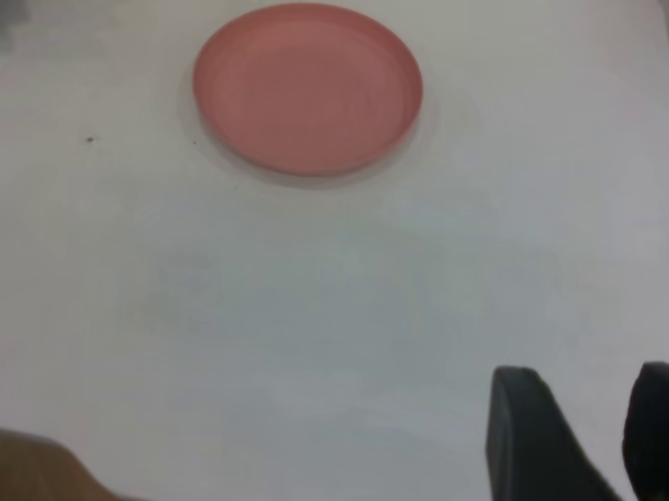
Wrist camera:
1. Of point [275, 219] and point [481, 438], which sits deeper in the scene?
point [275, 219]
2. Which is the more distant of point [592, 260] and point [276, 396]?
I'd go with point [592, 260].
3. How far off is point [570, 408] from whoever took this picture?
Roughly 44.1 centimeters from the viewpoint.
